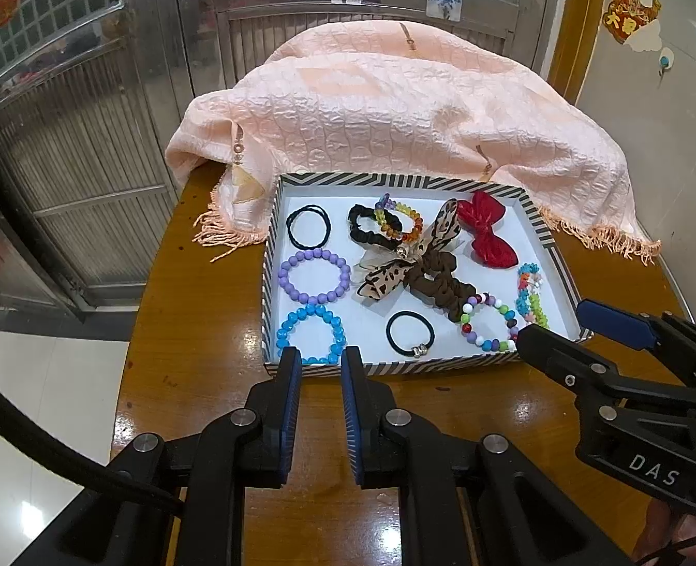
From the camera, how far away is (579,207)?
1.292 ft

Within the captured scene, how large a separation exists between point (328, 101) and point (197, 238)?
0.733 ft

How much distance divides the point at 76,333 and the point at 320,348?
1.422 metres

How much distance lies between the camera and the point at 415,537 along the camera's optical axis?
45mm

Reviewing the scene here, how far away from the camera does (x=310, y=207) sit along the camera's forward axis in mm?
365

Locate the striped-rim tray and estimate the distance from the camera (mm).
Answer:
(431, 181), 371 mm

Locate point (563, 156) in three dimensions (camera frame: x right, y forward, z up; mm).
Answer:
(314, 354, 177)

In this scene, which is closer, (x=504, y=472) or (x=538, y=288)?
(x=504, y=472)

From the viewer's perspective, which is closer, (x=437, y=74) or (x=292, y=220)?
(x=292, y=220)

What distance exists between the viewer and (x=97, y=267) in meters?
0.948

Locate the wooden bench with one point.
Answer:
(198, 321)

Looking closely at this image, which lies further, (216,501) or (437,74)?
(437,74)

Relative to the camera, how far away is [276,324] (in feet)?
0.916

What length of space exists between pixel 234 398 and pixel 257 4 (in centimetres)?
64.8

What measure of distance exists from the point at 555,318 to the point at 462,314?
130mm

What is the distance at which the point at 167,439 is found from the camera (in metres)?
0.214

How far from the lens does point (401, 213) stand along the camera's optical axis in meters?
0.374

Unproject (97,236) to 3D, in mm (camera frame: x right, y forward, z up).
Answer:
(-850, 826, 155)

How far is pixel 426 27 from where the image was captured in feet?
1.388
